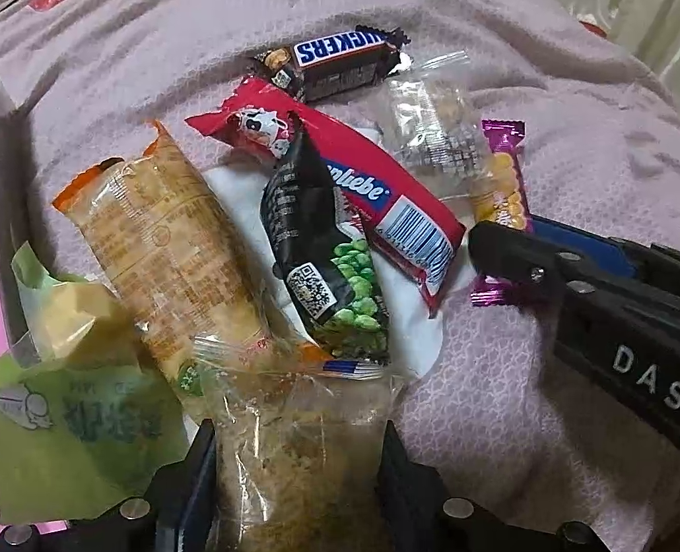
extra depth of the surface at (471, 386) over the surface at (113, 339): 0.9 inches.
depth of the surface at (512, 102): 8.1 inches.
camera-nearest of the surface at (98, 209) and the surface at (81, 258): The surface at (98, 209).
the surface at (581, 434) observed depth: 4.7 inches.
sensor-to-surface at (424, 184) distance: 5.6 inches.
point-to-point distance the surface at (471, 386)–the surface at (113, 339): 4.3 inches.
